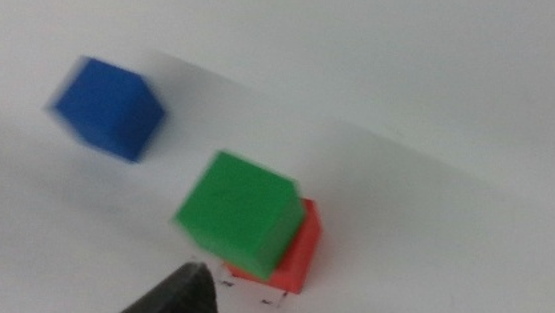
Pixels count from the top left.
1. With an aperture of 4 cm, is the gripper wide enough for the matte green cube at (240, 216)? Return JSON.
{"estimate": false}
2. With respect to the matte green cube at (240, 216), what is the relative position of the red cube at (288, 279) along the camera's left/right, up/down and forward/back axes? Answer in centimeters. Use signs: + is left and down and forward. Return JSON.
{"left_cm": -1.9, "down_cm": 4.6, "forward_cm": 5.6}
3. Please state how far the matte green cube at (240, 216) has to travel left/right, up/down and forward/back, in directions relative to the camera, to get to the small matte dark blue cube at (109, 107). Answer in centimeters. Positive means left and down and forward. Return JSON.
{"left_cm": 11.0, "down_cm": -6.7, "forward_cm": 9.0}
